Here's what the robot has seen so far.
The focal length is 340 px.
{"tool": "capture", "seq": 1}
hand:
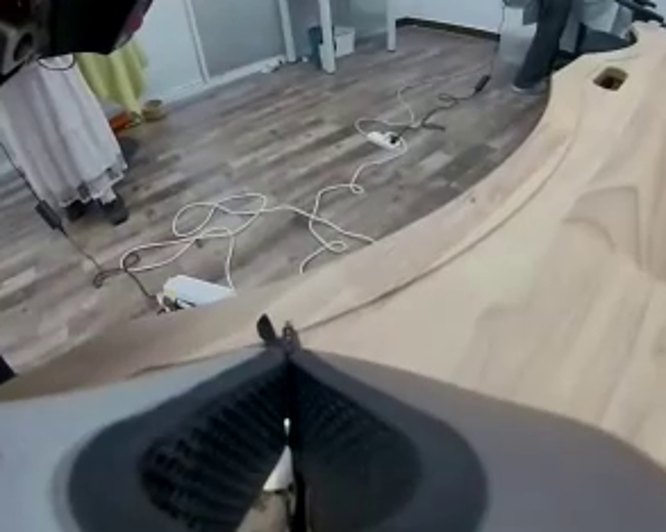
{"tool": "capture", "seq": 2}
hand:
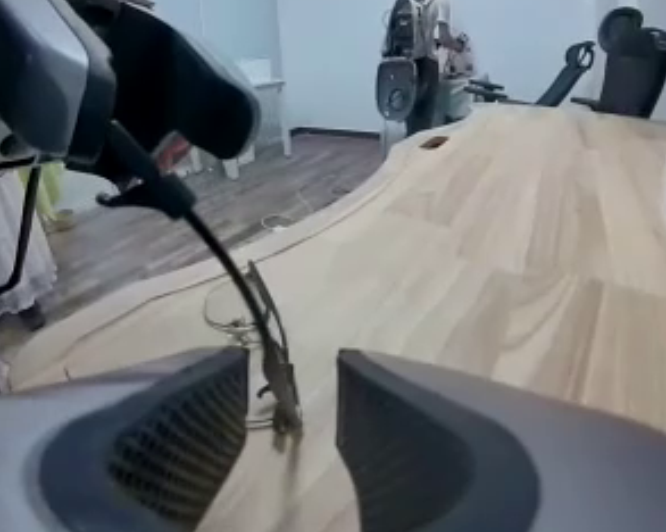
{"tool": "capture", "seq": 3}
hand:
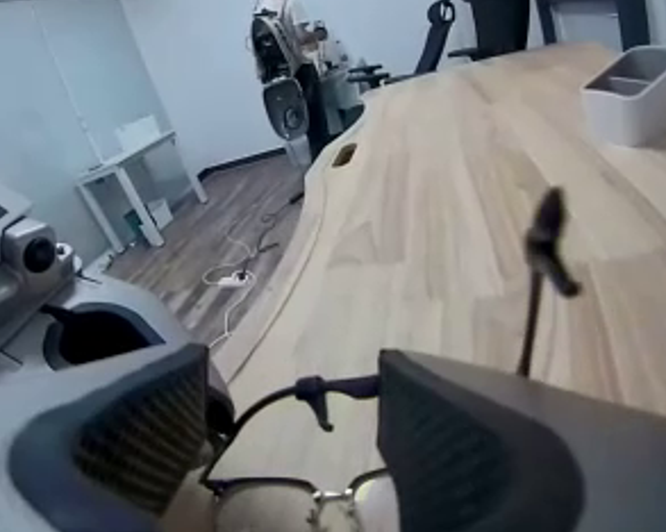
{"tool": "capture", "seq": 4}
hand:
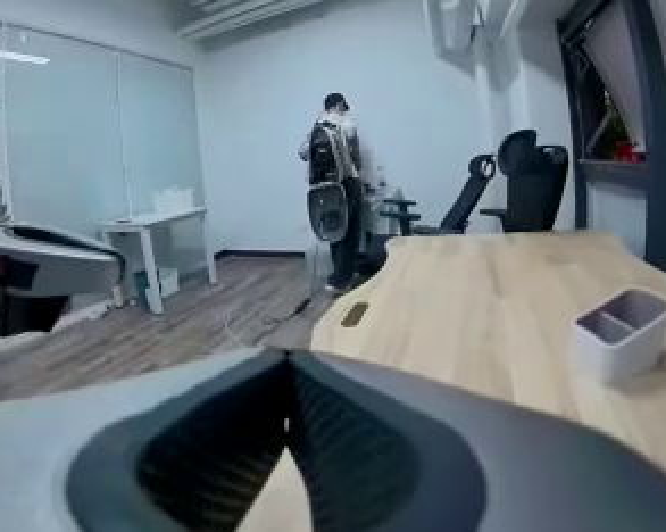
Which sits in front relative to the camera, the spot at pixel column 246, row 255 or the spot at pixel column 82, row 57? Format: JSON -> {"value": "spot at pixel column 82, row 57"}
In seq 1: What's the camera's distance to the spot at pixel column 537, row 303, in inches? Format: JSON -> {"value_in": 6.7}
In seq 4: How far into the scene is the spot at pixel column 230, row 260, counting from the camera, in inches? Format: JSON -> {"value_in": 164.7}
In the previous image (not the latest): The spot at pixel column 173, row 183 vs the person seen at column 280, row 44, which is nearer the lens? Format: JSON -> {"value": "person seen at column 280, row 44"}
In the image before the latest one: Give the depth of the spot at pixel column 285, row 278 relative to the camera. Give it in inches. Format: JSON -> {"value_in": 14.1}
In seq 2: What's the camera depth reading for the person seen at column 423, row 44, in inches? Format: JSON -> {"value_in": 82.6}
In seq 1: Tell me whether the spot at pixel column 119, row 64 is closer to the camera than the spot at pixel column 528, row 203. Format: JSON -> {"value": false}
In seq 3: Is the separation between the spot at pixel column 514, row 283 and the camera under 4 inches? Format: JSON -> {"value": false}
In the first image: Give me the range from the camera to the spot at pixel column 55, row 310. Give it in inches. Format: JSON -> {"value_in": 41.4}
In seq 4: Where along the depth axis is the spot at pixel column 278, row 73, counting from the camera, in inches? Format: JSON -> {"value_in": 134.9}
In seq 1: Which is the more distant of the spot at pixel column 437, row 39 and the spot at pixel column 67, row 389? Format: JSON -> {"value": "spot at pixel column 437, row 39"}
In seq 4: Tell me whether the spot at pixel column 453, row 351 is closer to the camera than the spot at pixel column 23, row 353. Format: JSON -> {"value": true}
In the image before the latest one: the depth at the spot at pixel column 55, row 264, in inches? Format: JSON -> {"value_in": 5.7}
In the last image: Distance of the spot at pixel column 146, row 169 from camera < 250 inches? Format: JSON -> {"value": true}
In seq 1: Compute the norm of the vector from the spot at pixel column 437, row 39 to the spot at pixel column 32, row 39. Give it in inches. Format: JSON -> {"value_in": 145.4}
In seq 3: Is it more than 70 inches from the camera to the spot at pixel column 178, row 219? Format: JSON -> {"value": true}
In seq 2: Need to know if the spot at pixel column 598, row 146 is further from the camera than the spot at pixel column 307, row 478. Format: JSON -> {"value": true}
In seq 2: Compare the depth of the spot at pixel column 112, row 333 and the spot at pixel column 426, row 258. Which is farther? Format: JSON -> {"value": "spot at pixel column 426, row 258"}
